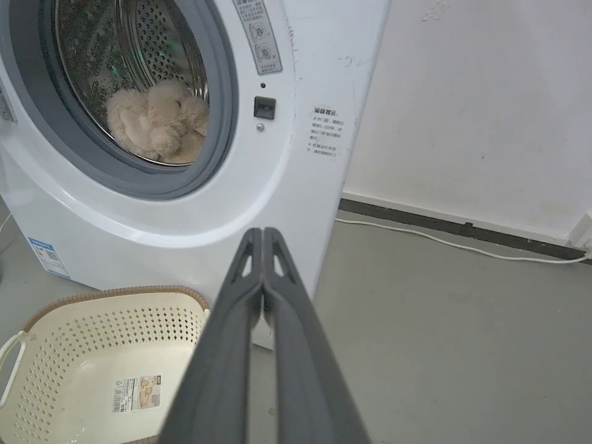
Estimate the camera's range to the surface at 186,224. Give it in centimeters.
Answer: It's about 44.5 cm away.
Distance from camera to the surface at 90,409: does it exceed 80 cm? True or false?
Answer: false
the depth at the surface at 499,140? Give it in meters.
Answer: It's 0.775 m away.
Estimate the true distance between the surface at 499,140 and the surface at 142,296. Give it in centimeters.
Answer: 86.4 cm or so.
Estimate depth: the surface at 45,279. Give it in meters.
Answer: About 0.645 m from the camera.
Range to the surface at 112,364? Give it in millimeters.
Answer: Around 525 mm.
